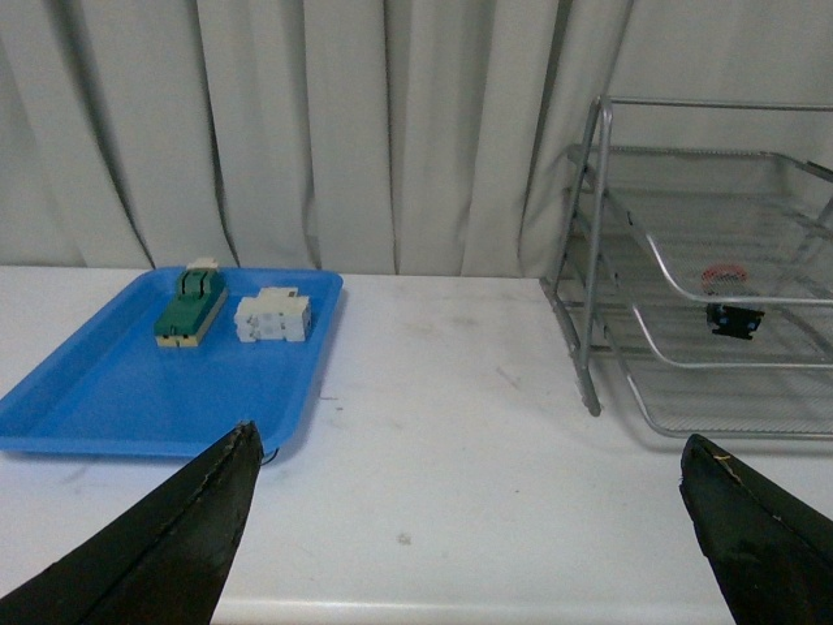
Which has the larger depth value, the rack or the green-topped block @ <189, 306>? the green-topped block
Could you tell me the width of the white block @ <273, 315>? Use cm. about 8.1 cm
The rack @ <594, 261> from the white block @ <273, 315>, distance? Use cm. about 33.8 cm
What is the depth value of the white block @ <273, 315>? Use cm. about 56.9 cm
